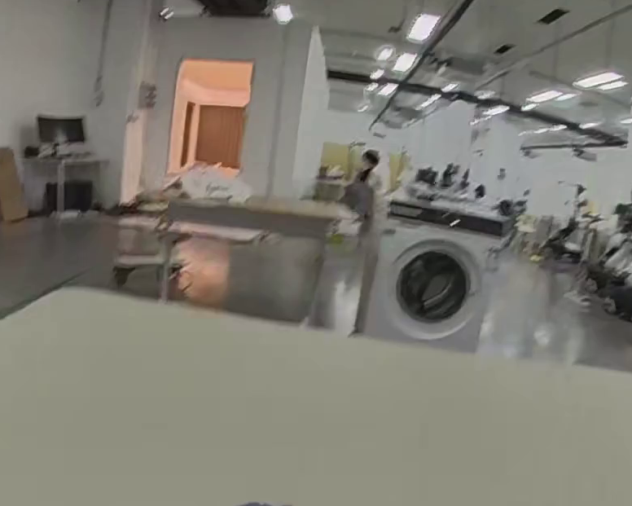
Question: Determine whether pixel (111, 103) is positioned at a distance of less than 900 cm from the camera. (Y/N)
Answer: Y

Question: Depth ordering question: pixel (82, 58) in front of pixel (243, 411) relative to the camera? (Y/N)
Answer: N

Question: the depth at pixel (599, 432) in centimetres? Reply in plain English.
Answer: 74.5 cm or so.

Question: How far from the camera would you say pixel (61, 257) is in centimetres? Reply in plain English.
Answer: Maybe 354.1 cm.

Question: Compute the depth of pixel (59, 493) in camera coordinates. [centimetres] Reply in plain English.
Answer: I'd estimate 41.0 cm.

